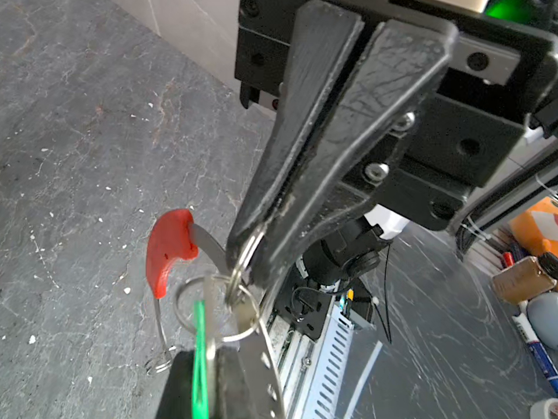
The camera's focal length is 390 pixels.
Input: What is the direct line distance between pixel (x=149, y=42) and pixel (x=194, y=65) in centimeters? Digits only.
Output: 10.5
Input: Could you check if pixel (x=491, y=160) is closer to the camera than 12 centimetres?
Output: No
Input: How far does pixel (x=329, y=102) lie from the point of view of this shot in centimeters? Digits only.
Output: 11.4
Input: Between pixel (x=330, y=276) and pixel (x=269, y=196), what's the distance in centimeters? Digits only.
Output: 50.6
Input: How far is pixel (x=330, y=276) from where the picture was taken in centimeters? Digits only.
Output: 59.3
